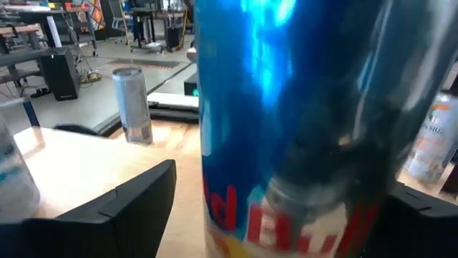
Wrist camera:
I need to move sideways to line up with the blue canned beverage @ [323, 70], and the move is 0.9 cm right.
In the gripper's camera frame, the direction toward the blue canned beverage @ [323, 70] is up.
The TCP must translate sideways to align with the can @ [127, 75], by 20.2 cm left.
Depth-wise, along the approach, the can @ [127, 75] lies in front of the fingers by 34.0 cm.
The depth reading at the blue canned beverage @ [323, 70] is 4.6 cm.
